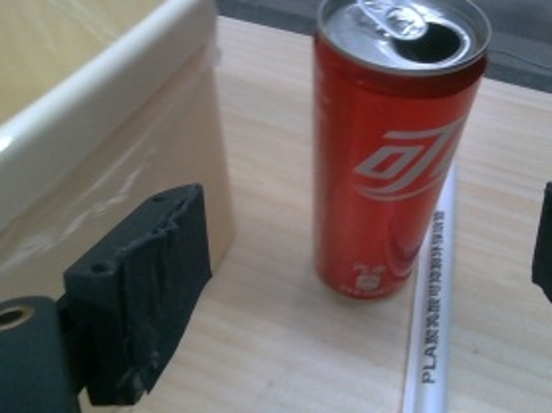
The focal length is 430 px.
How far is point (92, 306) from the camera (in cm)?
6.2
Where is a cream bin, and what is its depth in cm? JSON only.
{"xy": [60, 104], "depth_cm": 10.5}
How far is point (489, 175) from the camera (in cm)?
28.9
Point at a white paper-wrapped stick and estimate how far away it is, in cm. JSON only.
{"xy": [431, 324], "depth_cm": 21.8}
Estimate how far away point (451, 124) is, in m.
0.14
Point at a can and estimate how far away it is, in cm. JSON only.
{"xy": [398, 136], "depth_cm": 13.6}
